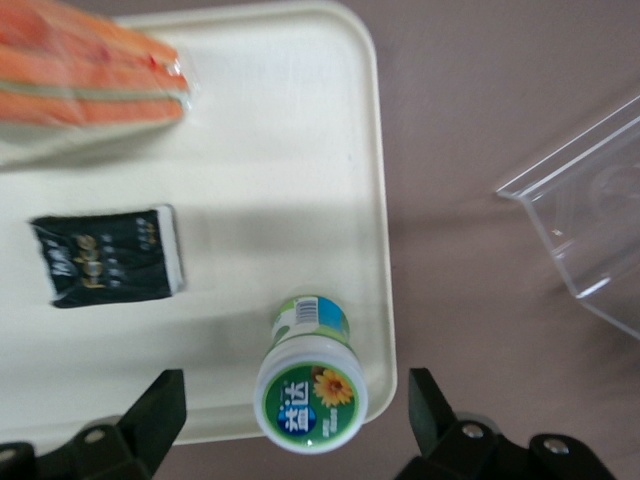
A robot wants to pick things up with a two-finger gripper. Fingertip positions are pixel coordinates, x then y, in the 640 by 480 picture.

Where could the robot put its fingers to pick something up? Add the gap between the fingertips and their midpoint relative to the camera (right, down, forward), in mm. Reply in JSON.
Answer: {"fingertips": [[241, 373], [379, 370]], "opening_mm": 75, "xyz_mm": [-7, 71, 208]}

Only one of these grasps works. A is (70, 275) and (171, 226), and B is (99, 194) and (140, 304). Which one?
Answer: B

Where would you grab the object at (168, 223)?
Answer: [[108, 191], [131, 307]]

